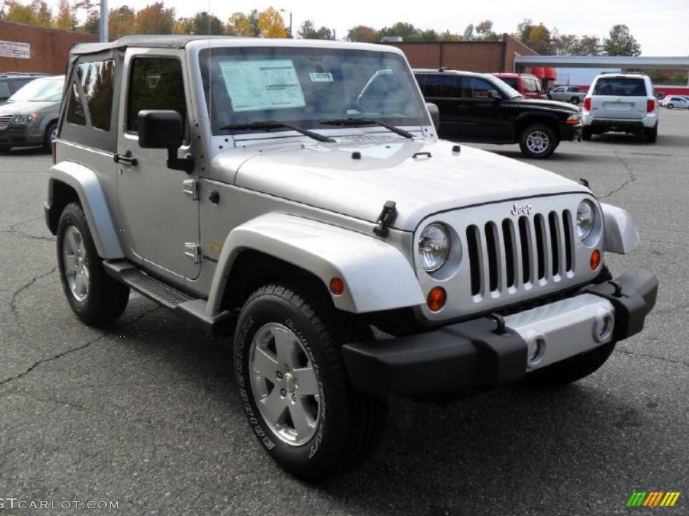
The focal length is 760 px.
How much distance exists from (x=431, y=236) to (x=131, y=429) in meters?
1.85

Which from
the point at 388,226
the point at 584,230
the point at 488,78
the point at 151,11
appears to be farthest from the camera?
the point at 488,78

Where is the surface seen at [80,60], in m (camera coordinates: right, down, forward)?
(-1.83, -1.37, 5.24)

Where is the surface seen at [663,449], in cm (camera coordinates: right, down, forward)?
(150, 90, 360)

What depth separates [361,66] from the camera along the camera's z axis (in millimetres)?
4475

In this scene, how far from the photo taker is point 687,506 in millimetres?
3124

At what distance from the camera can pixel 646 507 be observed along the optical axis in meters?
3.12

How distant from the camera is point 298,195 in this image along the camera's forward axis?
3.34 m

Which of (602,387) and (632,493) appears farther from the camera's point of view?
(602,387)

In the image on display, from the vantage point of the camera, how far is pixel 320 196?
3259 millimetres

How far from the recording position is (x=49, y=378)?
14.4 ft

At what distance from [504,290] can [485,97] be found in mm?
14255

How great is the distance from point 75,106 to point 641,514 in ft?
14.2

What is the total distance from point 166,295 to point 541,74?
241 feet

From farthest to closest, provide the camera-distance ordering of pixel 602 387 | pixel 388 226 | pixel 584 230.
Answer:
pixel 602 387
pixel 584 230
pixel 388 226

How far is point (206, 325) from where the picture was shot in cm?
368

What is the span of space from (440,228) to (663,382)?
2113 mm

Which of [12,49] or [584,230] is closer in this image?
[584,230]

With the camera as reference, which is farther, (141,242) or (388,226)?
(141,242)

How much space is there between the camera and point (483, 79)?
16.9 m

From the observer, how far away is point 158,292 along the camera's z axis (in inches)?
167

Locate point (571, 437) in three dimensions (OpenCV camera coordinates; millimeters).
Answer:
(1109, 874, 3728)

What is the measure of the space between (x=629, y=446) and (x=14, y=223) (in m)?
7.58
